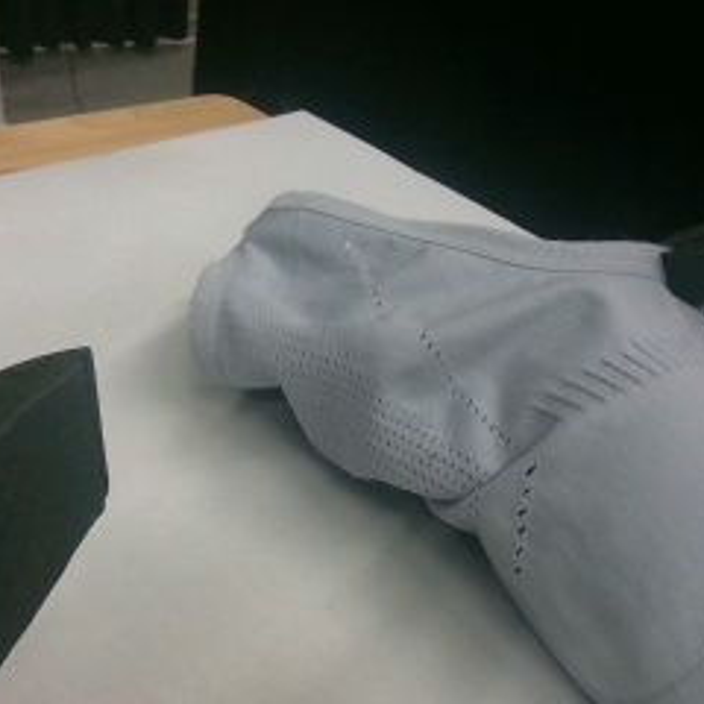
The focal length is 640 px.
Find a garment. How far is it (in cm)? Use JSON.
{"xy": [506, 379], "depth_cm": 22.6}
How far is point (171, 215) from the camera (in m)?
0.39
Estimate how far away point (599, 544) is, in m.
0.20
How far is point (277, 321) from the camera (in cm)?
24.7
